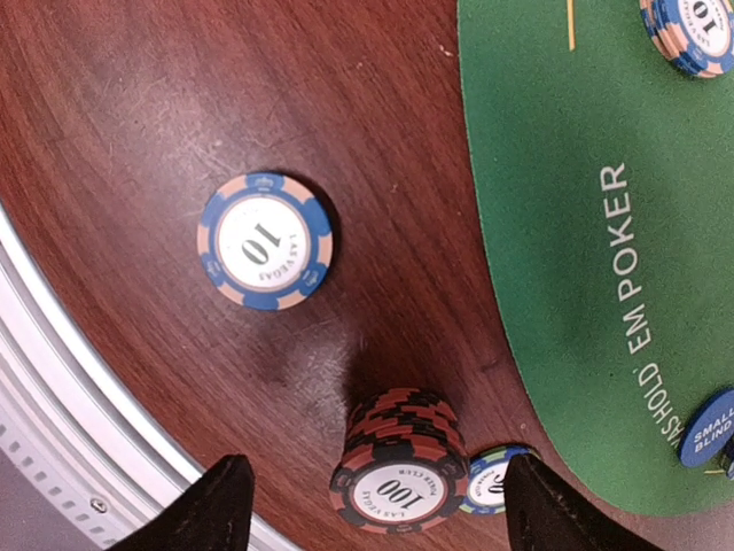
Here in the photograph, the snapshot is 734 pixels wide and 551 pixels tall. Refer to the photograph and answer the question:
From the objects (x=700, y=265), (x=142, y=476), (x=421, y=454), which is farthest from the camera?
(x=142, y=476)

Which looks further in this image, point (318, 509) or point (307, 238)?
point (318, 509)

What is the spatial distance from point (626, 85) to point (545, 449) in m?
0.14

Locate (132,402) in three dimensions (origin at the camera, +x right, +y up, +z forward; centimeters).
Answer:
(-9.5, -5.1, 12.8)

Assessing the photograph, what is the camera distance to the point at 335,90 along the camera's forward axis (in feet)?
0.33

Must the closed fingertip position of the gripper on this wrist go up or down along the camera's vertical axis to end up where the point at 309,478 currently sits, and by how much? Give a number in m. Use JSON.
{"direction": "down", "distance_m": 0.026}

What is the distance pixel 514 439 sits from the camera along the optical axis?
0.443 feet

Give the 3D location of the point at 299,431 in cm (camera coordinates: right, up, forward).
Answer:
(-2.6, -5.7, 13.1)

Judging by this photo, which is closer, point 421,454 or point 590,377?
point 421,454

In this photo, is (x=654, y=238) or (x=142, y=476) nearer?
(x=654, y=238)

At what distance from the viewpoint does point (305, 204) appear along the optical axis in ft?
0.34

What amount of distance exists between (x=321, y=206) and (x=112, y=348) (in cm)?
9.7

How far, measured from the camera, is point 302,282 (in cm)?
10.8

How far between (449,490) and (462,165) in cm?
9.3

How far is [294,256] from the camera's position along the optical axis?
107 mm

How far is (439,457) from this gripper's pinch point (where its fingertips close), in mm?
17

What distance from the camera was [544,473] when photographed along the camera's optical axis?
3.04 inches

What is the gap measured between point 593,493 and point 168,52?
247mm

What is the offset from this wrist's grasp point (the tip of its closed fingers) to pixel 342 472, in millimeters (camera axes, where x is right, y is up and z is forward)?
(-10, 0, 4)

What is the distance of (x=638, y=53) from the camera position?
0.09 meters

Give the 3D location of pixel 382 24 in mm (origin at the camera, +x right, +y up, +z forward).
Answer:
(3, 70, 95)

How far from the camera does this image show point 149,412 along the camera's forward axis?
0.13 metres

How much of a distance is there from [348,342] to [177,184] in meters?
0.07

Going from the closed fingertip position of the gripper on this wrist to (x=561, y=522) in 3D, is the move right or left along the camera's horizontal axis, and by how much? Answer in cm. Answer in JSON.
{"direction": "right", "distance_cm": 3.5}

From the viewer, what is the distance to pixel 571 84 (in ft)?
0.32

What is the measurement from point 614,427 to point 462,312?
91 mm

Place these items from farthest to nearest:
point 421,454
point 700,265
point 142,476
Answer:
point 142,476, point 700,265, point 421,454
